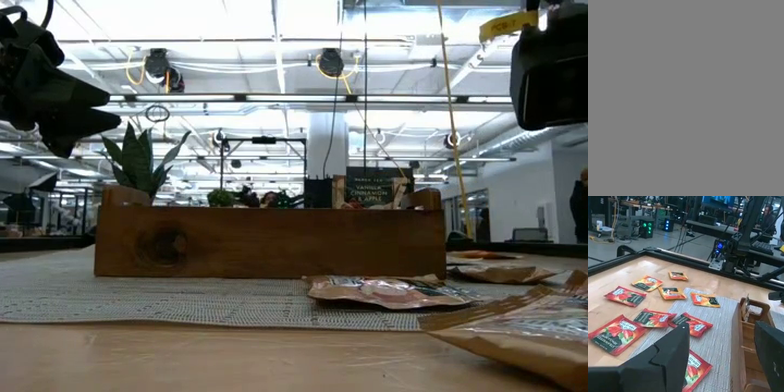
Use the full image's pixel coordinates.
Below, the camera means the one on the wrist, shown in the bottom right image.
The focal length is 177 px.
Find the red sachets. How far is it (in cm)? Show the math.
Location: (618, 332)
Edges: (600, 347), (632, 320)
Size in pixels = sqrt((632 - 600)^2 + (347 - 320)^2) = 42 px
Physical size ≈ 7.1 cm
Depth = focal length * physical size / size in pixels = 177 * 7.1 / 42 = 29.9 cm
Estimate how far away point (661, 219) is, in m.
4.30
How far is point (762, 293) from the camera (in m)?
0.64
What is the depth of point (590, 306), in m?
0.36
